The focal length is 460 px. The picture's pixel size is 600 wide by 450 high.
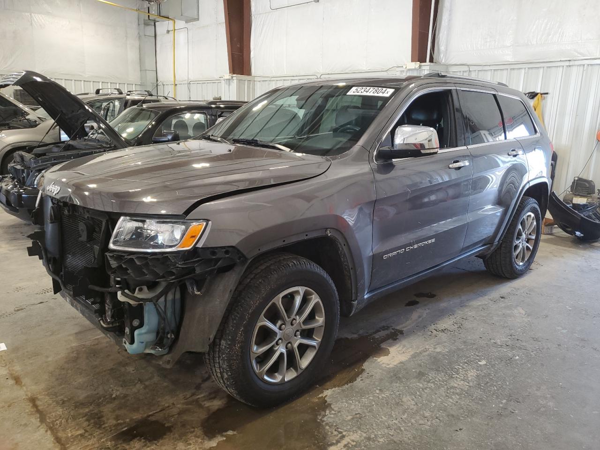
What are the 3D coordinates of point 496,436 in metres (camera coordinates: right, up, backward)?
(0.98, -1.05, -2.28)

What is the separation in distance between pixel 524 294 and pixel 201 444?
321 centimetres

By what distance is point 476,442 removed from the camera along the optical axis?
7.31 feet

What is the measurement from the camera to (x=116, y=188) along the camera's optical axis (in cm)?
207

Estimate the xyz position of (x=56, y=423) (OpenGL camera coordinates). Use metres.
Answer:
(-1.21, -0.99, -2.28)

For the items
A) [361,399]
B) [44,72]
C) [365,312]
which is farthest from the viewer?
[44,72]

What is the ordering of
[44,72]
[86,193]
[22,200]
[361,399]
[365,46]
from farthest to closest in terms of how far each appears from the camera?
[44,72] > [365,46] > [22,200] > [361,399] > [86,193]

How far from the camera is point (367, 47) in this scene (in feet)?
32.6

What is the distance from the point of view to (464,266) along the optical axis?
16.0 feet

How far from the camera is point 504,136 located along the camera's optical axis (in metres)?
3.86

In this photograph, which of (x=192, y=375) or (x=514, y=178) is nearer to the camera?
(x=192, y=375)

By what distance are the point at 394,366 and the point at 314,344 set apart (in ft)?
2.16

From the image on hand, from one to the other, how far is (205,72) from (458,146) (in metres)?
12.7

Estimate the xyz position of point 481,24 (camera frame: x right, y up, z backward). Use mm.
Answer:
(3200, 3548, -8086)

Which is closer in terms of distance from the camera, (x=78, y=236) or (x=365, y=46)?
(x=78, y=236)

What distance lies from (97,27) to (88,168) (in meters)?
15.4

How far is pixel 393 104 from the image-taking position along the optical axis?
2.89 meters

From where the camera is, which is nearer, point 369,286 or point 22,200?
point 369,286

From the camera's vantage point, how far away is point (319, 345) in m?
2.55

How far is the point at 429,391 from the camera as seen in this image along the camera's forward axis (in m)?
2.63

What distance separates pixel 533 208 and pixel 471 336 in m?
1.72

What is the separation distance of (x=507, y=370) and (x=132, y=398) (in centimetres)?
225

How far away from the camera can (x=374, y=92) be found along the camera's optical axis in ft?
10.0
